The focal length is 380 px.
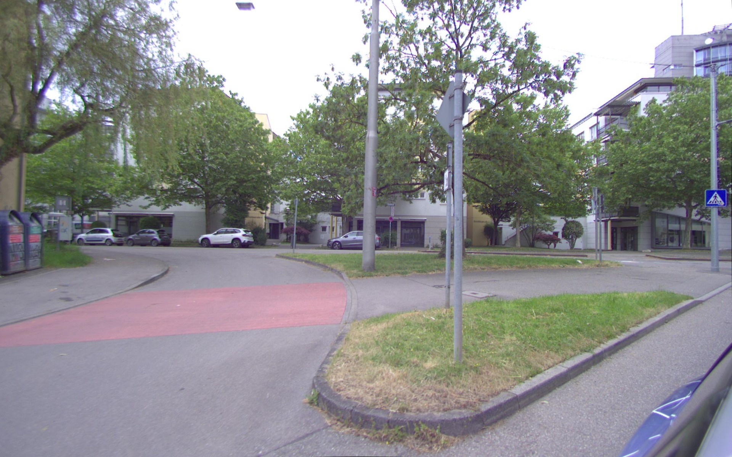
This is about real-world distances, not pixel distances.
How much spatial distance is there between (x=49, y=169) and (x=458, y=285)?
128 feet

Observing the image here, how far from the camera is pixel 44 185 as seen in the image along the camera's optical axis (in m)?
35.2

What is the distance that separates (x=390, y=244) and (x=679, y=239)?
3091 centimetres

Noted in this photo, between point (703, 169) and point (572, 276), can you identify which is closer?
point (572, 276)

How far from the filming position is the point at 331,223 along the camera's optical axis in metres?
40.0

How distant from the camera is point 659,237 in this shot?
42629mm

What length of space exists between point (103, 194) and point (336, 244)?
80.6 ft

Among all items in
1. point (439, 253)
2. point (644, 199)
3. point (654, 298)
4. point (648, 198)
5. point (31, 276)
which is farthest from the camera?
point (644, 199)

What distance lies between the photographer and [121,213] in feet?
139

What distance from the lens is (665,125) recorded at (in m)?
28.5

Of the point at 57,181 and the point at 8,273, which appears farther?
the point at 57,181

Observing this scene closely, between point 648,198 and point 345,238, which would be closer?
point 345,238

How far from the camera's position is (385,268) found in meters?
12.6

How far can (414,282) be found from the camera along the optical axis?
9906 mm

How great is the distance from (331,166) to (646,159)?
77.6ft

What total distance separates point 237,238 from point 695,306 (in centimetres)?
2894

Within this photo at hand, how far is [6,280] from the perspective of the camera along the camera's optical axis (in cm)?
899

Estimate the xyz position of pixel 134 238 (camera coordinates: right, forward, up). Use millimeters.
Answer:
(-19514, 32610, -1206)

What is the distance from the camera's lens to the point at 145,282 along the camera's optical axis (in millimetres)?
10312

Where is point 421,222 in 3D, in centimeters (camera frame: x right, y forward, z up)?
(612, 3852, 10)

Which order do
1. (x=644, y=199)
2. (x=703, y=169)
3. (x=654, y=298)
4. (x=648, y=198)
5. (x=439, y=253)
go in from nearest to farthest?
(x=654, y=298), (x=439, y=253), (x=703, y=169), (x=648, y=198), (x=644, y=199)

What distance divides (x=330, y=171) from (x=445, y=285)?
20466 millimetres

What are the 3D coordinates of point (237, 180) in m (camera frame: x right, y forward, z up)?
(-11.19, 34.18, 3.82)
